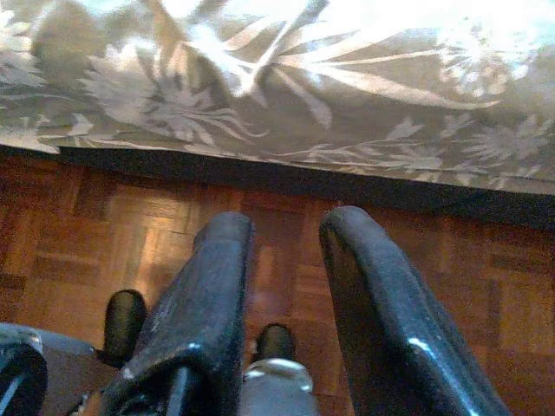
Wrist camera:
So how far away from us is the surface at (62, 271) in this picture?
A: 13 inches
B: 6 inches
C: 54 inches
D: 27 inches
D
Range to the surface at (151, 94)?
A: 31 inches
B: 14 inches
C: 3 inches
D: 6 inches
B
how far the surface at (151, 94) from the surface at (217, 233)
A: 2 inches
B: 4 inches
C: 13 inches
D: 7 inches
C
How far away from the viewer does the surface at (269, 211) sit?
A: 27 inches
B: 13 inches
A
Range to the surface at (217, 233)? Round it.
3 inches.
